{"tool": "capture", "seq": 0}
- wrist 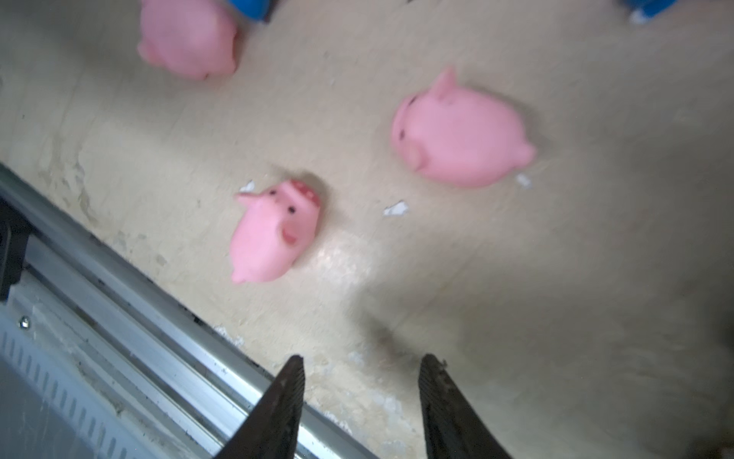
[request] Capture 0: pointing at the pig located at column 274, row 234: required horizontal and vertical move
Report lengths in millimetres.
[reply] 35 mm left, then 37 mm up.
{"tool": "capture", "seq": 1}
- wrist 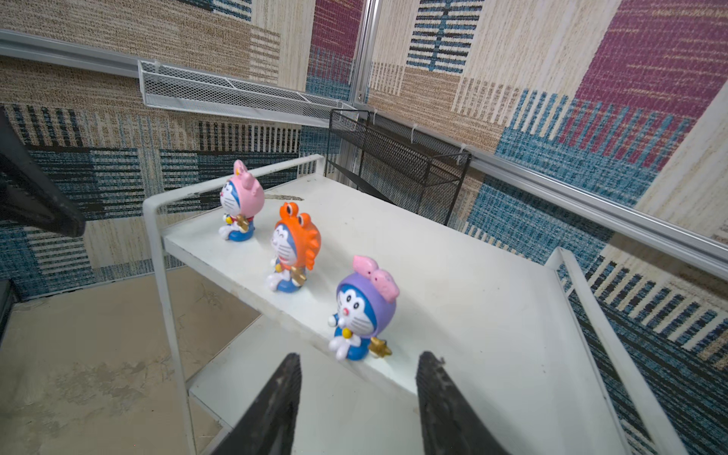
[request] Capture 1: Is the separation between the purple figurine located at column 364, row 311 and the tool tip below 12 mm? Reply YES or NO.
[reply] NO.
